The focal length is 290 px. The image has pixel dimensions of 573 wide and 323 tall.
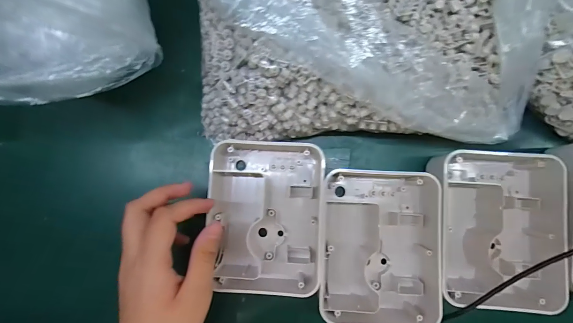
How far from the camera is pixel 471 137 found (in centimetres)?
24.8

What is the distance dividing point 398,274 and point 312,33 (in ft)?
0.74

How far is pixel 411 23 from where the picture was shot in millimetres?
241

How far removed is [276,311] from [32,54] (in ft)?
1.14

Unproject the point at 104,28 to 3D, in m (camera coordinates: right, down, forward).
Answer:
(-0.116, -0.085, 0.187)

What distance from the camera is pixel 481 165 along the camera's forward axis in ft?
0.92

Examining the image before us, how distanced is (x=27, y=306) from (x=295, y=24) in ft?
1.54

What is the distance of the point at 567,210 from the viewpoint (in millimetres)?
236

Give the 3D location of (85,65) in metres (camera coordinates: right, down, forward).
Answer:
(-0.147, -0.070, 0.213)

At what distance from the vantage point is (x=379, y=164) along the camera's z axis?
291 millimetres

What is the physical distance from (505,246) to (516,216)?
0.03 meters

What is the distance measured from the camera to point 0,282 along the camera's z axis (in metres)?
0.33

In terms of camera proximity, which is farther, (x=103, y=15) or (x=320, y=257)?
(x=320, y=257)

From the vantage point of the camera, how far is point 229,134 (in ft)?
0.93

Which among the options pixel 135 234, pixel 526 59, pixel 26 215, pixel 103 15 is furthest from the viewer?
pixel 26 215

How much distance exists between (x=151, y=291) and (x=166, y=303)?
0.01 meters

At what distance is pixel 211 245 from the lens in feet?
0.71

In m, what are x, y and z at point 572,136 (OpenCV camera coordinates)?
(0.265, -0.023, 0.271)

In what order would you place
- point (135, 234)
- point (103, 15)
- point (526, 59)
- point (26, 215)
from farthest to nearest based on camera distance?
1. point (26, 215)
2. point (526, 59)
3. point (135, 234)
4. point (103, 15)

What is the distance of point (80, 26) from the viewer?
18.0cm

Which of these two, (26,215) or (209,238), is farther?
(26,215)

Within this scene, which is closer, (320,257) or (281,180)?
(320,257)

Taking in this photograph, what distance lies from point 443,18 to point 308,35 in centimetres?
12.8
